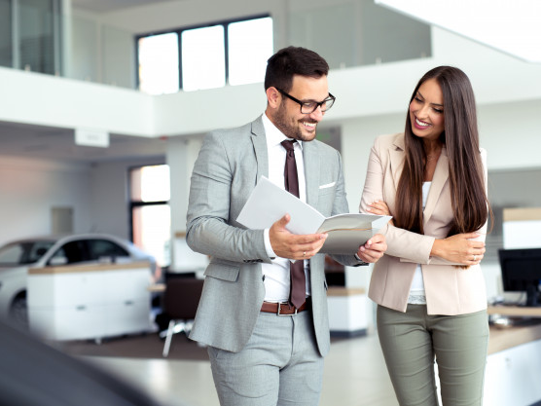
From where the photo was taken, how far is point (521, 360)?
4875 mm

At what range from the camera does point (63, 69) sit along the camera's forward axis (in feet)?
36.2

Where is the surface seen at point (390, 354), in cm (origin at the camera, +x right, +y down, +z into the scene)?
(38, 48, 235)

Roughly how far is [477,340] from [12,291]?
334 inches

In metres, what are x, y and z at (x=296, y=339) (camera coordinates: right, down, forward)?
(0.07, 0.38, 2.05)

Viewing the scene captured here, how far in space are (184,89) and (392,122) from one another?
356 centimetres

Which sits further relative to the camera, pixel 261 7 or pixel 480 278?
pixel 261 7

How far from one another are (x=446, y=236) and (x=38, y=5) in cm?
1131

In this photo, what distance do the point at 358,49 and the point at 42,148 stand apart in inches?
272

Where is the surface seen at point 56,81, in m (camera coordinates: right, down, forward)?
(-3.08, -1.75, 10.61)

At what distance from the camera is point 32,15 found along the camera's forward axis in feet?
35.9

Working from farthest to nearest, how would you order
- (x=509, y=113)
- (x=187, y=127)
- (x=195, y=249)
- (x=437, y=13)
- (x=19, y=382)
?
(x=187, y=127), (x=509, y=113), (x=437, y=13), (x=195, y=249), (x=19, y=382)

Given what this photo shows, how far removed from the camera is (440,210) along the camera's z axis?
93.2 inches

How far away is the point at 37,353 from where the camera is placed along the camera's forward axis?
61cm

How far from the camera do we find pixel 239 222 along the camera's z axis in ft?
6.48

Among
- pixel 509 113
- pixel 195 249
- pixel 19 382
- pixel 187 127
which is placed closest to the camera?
pixel 19 382

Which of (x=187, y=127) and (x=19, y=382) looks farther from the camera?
(x=187, y=127)

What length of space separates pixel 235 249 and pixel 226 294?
200 mm

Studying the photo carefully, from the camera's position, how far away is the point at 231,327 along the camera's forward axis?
79.2 inches

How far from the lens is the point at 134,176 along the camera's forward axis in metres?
17.4

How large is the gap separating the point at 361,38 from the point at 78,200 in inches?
377

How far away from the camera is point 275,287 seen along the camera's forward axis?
206cm

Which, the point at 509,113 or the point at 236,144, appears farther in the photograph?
the point at 509,113
